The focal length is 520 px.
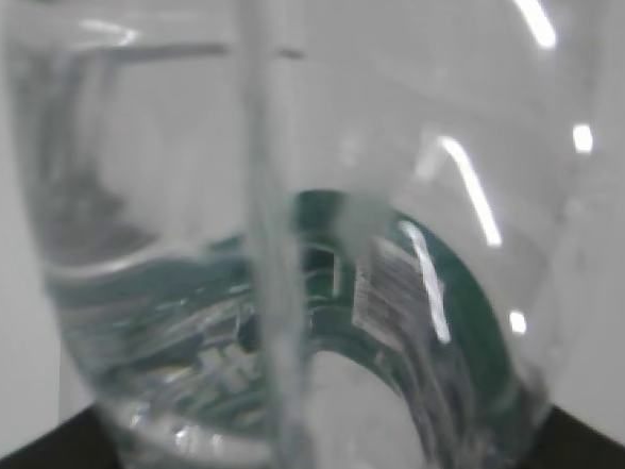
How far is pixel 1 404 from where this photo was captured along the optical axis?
34.3 centimetres

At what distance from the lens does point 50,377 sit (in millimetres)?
377

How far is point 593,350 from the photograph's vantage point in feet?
0.939

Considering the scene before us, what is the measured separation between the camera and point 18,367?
0.360 metres

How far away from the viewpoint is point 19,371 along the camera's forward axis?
0.360 m

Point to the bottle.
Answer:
(188, 249)

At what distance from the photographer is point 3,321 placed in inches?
13.77

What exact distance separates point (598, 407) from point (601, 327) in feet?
0.140

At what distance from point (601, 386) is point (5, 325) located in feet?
1.197

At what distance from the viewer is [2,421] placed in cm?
34.3

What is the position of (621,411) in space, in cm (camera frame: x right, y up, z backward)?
(16.5, -9.4, -28.1)

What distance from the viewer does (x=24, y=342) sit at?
14.30 inches

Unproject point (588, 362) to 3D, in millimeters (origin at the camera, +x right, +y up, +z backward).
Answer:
(149, -69, -285)

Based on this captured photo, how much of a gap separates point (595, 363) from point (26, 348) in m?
0.357
